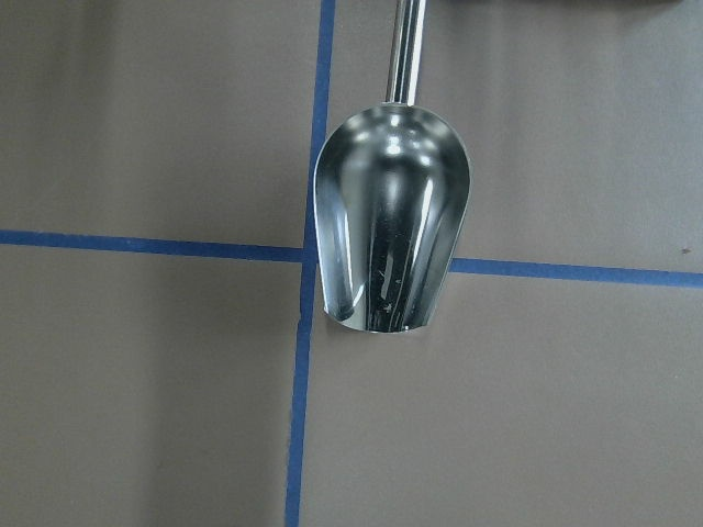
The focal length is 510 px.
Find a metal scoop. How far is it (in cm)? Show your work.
Pixel: (390, 231)
Opposite edges: (315, 166), (469, 166)
Size in pixels = 469 - 315 = 154 px
Physical size ≈ 9.3 cm
Distance = focal length * physical size / size in pixels = 510 * 9.3 / 154 = 30.8 cm
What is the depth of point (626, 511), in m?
0.343
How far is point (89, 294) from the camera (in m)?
0.352
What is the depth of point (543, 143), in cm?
35.4
